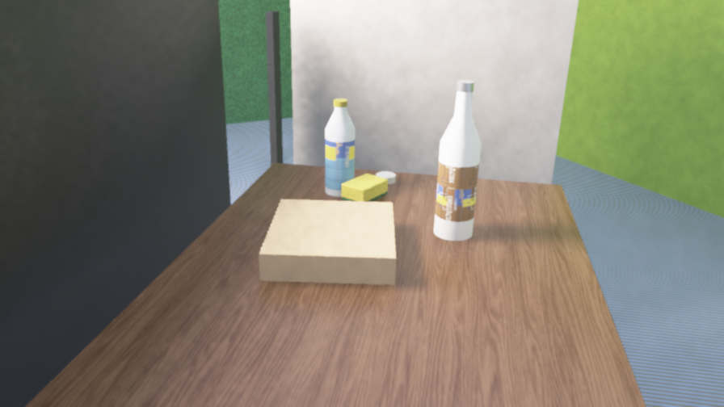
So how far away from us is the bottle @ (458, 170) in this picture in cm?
112.3 centimeters
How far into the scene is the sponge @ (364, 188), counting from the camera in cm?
132.7 centimeters
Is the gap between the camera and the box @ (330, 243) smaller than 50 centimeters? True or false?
false
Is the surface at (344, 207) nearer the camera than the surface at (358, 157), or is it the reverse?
the surface at (344, 207)
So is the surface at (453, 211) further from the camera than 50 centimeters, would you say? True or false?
true
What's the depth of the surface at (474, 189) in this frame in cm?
115.2 centimeters
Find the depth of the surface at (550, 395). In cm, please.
75.9 centimeters
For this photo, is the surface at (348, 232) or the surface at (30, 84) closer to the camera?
the surface at (30, 84)
